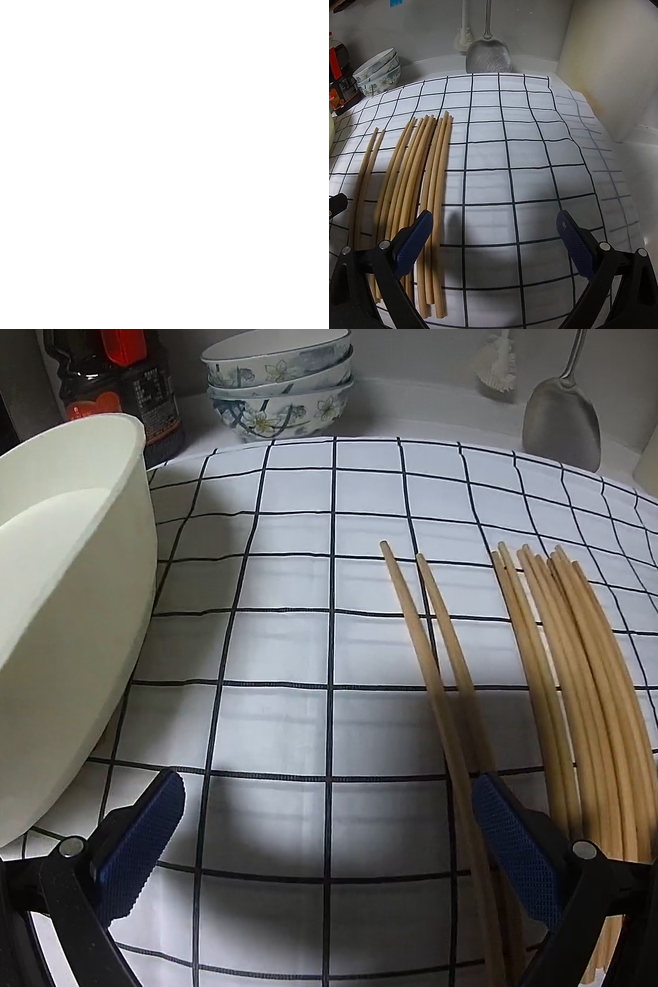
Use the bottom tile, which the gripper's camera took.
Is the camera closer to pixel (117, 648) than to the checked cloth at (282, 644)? Yes.
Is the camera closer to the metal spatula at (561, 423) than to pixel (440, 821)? No.
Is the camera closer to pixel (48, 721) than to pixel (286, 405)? Yes.
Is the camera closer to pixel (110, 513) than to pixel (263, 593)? Yes.
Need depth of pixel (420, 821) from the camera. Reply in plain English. Roughly 12.2 centimeters.
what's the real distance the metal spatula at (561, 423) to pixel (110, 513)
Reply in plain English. My estimate is 33.9 centimeters.
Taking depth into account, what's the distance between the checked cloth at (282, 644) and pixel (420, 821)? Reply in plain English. 9.5 centimeters
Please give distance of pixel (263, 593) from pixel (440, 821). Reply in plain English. I'd say 13.1 centimeters.
